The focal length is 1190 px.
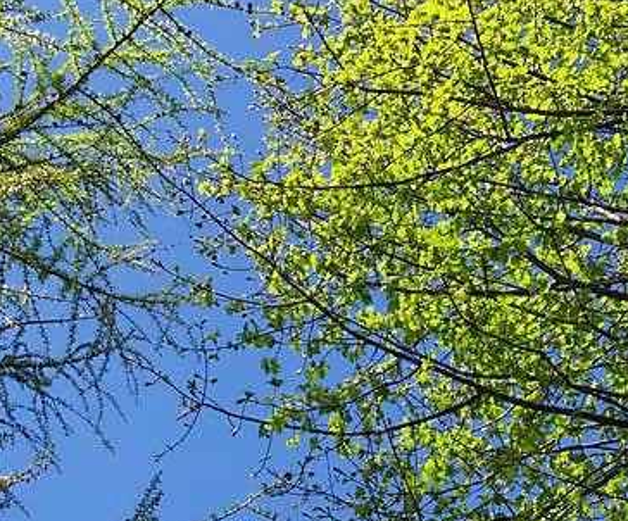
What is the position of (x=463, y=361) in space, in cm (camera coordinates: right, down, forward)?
(77, 54, 642)

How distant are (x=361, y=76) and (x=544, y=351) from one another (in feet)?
6.17

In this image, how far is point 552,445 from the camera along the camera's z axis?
6.28 meters

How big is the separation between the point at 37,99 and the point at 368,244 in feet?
6.59

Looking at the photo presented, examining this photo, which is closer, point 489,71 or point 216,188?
point 489,71

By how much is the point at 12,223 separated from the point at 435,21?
252cm

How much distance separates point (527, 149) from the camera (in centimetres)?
680

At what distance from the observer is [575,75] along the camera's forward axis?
20.1 feet

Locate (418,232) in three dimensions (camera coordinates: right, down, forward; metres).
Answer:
(0.54, -0.15, 6.44)

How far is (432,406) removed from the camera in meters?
6.88

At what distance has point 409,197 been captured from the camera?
6.43m

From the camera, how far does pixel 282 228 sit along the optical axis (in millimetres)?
6864

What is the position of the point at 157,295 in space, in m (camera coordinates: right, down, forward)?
(-0.74, 0.17, 5.63)

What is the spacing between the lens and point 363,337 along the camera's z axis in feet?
18.7

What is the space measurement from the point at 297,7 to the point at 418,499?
280 cm

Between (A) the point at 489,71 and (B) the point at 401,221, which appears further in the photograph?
(B) the point at 401,221

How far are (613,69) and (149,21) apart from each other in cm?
266

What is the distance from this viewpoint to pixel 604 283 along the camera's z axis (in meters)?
6.52

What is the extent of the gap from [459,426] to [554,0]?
2.29 metres

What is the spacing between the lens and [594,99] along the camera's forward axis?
6.12 meters
